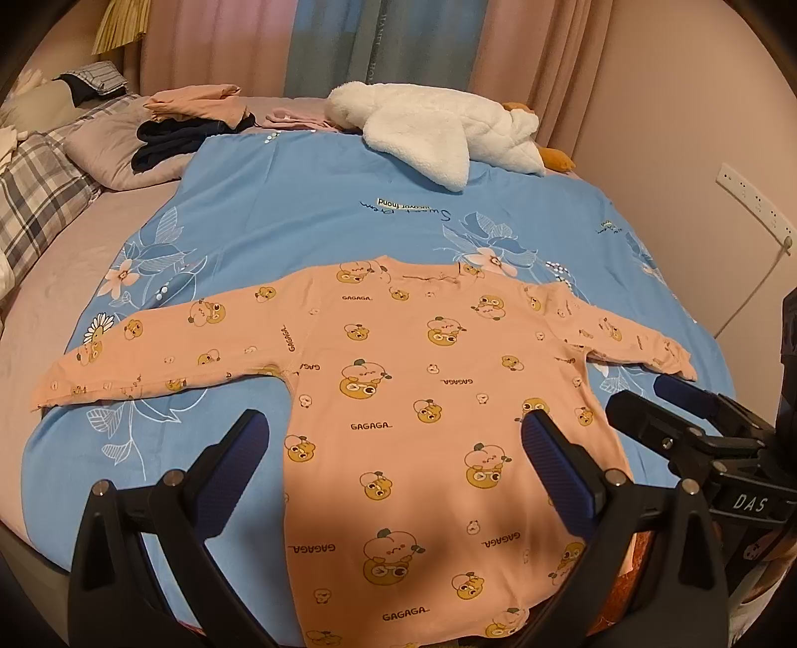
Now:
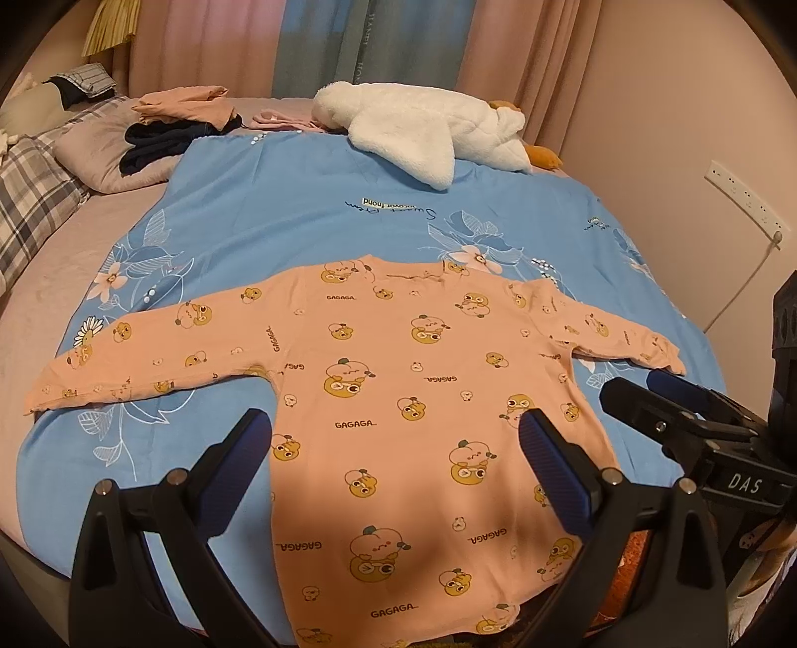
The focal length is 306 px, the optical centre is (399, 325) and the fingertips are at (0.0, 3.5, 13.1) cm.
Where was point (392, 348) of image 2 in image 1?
[408, 350]
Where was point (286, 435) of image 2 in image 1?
[301, 436]
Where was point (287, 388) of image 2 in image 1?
[302, 388]
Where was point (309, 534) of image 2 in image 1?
[322, 536]
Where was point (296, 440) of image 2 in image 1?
[311, 442]
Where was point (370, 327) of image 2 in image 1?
[386, 328]
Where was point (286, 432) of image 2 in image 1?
[300, 433]
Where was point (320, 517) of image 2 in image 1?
[332, 519]
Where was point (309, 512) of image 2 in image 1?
[322, 514]
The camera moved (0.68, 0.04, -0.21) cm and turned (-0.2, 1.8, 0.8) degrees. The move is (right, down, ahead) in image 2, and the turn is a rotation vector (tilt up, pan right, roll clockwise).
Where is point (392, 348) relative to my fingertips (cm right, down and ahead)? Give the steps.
Same point in image 1: (408, 350)
Lens distortion: small
Corrected for the turn = (408, 350) rotated by (0.2, -1.8, -0.8) degrees = (399, 349)
Shift in x = 399 - 392 = 7 px, too small to triangulate
Depth: about 32.1 cm
Right of the camera = (x - centre x) * depth / focal length = (392 - 399) * 32.1 / 306 = -0.7 cm
Down from the camera = (y - centre y) * depth / focal length = (348 - 325) * 32.1 / 306 = 2.4 cm
From the fingertips = (right, down, depth) - fingertips = (-0.7, 2.4, 32.1) - (0.0, 3.5, 13.1) = (-0.7, -1.1, 19.0) cm
Between the fingers? no
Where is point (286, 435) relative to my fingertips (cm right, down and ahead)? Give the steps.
Same point in image 1: (301, 436)
Lens distortion: small
Corrected for the turn = (301, 436) rotated by (0.2, -1.8, -0.8) degrees = (292, 437)
Shift in x = 292 - 286 = 6 px, too small to triangulate
Depth: about 22.7 cm
Right of the camera: about -9.3 cm
Down from the camera: about 9.0 cm
From the fingertips = (right, down, depth) - fingertips = (-9.3, 9.0, 22.7) - (0.0, 3.5, 13.1) = (-9.3, 5.5, 9.6) cm
Between the fingers? no
